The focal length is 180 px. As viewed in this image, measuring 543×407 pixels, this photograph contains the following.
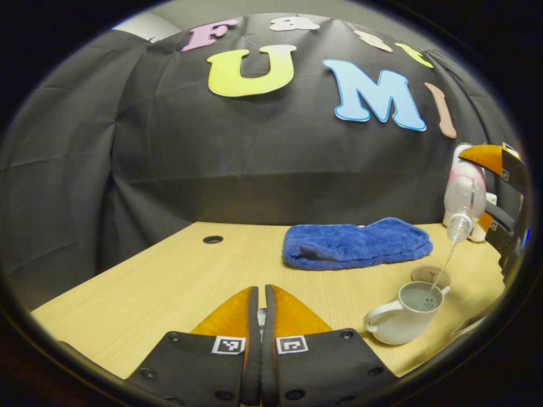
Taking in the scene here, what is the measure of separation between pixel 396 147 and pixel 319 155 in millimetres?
282

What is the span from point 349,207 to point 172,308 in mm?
557

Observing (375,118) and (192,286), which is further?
(375,118)

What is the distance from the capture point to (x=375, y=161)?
504 mm

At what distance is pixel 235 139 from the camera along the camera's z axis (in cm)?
54.8

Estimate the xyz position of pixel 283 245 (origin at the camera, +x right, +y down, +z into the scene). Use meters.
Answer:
(0.028, 0.112, 0.413)

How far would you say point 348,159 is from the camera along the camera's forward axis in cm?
51.8

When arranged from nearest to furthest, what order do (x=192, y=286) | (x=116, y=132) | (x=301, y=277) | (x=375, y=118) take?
(x=192, y=286) < (x=301, y=277) < (x=375, y=118) < (x=116, y=132)

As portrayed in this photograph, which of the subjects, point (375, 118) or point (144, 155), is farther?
point (144, 155)

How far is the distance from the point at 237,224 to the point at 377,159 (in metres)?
0.541

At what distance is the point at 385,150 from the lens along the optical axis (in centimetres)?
49.0

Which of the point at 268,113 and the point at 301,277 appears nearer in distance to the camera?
the point at 301,277

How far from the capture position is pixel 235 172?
57.5 cm

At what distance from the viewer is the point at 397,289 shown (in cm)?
21.2

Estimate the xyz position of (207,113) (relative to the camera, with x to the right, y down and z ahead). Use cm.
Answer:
(-21.4, -35.4, 52.3)

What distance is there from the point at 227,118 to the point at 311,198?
408mm

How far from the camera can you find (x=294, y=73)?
486 mm

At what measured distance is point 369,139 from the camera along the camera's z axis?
49.4 cm

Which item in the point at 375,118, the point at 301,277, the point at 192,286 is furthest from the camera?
the point at 375,118

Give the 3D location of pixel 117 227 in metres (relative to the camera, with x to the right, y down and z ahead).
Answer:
(-0.686, 0.118, 0.591)

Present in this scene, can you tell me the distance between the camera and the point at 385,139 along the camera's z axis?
482mm

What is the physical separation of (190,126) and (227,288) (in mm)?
580

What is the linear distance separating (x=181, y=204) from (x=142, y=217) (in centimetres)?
20.4
